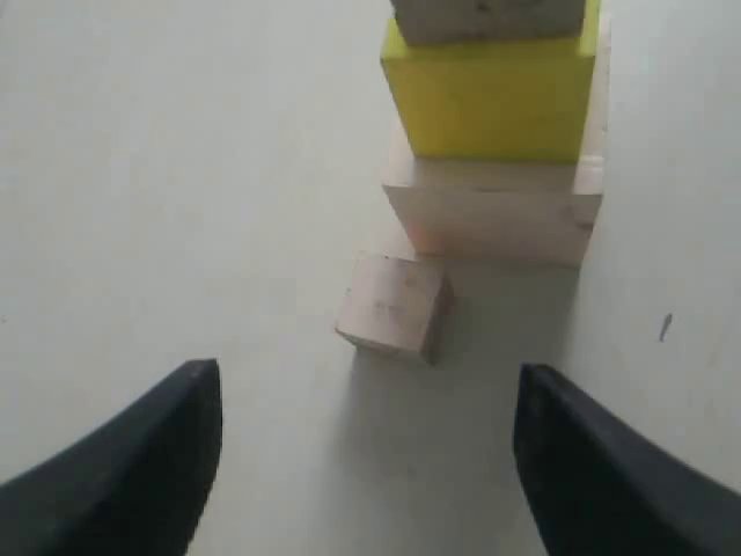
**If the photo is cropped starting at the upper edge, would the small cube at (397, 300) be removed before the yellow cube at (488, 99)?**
No.

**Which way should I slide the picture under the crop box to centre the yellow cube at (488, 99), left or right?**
Left.

